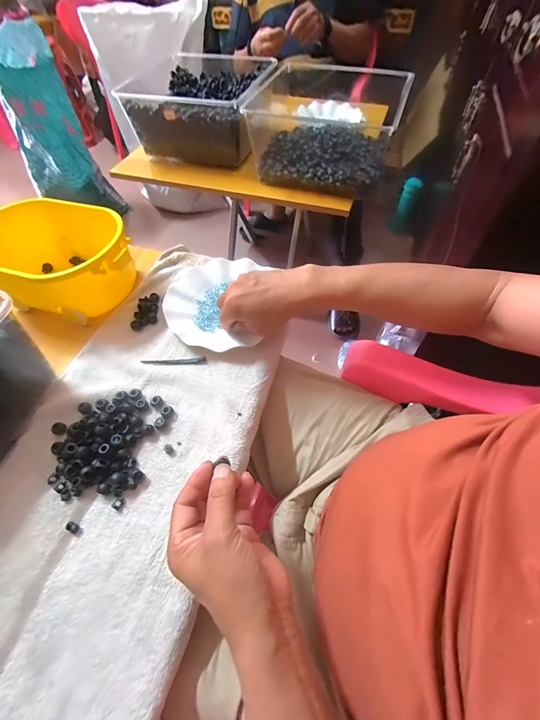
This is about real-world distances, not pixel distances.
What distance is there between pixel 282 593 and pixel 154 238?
72.04 inches

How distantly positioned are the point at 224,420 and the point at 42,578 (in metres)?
0.235

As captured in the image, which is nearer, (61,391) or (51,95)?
(61,391)

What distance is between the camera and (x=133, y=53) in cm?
105.4

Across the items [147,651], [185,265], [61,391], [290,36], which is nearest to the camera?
[147,651]

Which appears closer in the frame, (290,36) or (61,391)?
(61,391)

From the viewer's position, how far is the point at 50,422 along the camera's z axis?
399mm

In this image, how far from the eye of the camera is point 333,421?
17.23 inches

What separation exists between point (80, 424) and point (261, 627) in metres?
0.289

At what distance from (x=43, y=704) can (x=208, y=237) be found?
1838mm

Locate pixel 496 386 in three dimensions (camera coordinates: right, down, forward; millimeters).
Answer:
(306, 37, 429)

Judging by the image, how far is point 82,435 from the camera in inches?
14.41

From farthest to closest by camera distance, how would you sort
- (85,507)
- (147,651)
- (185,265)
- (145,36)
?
(145,36), (185,265), (85,507), (147,651)

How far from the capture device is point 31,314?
1.691ft

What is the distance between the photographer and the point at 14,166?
196.1cm

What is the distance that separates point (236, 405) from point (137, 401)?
0.410ft

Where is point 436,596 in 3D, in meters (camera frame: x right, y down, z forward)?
(0.107, 0.153, 0.204)

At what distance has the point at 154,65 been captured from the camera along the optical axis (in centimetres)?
107.4

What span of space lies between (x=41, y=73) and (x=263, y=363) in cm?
135.5

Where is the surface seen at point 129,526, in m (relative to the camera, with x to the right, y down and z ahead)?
(-0.149, 0.177, 0.335)

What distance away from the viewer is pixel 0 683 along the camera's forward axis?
0.272 meters

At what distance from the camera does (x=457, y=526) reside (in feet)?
0.722

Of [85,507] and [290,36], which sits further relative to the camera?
[290,36]
